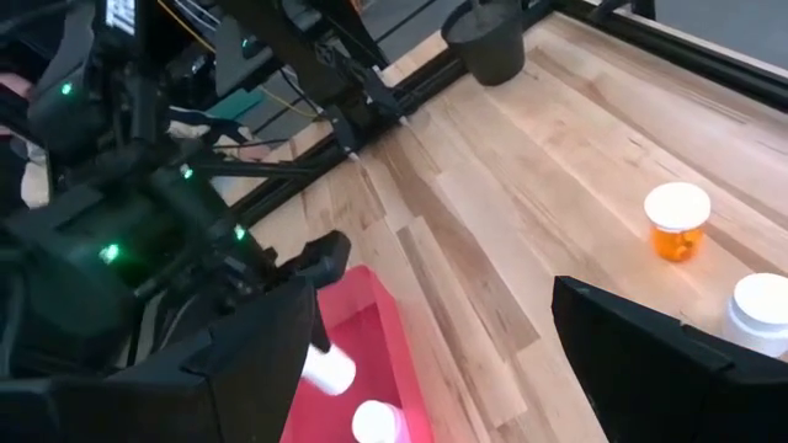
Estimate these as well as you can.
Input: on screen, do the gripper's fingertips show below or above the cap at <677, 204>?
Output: below
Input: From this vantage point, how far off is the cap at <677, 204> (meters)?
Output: around 0.326m
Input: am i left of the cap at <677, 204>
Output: yes
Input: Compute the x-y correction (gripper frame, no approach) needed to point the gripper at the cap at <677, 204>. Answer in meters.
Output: right: 0.217m, then down: 0.046m
